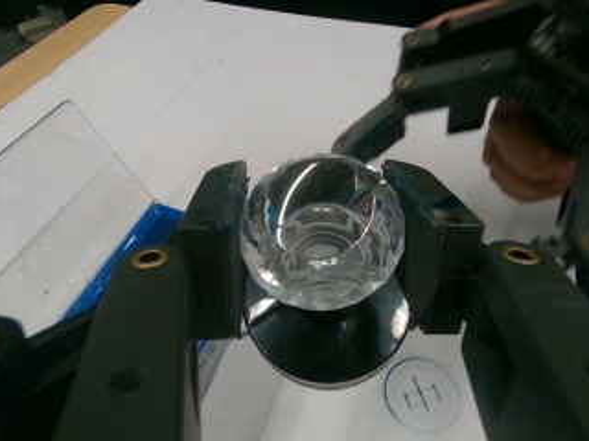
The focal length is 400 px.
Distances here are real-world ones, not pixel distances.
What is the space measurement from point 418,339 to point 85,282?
0.695ft

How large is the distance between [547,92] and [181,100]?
0.313 m

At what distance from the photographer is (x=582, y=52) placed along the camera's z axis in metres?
0.152

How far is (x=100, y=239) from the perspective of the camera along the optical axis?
280 millimetres

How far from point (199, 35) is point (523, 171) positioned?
0.398 metres

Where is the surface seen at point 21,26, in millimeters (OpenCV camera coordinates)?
(-1338, -951, 1942)

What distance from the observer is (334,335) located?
0.104 meters

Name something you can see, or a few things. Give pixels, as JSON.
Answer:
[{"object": "stamp", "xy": [323, 241]}]

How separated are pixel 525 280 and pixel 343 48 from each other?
412 millimetres

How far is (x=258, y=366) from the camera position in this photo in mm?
222

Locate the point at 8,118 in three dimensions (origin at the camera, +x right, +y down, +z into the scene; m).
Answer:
(-0.268, -0.096, 0.372)

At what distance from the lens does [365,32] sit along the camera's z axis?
1.488 ft

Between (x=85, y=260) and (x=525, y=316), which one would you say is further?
(x=85, y=260)

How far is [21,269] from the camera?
10.49 inches

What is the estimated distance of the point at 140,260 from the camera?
3.11 inches

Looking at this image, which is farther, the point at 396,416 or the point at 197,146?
the point at 197,146

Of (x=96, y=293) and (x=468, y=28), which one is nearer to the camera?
(x=468, y=28)

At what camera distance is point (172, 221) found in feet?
0.885
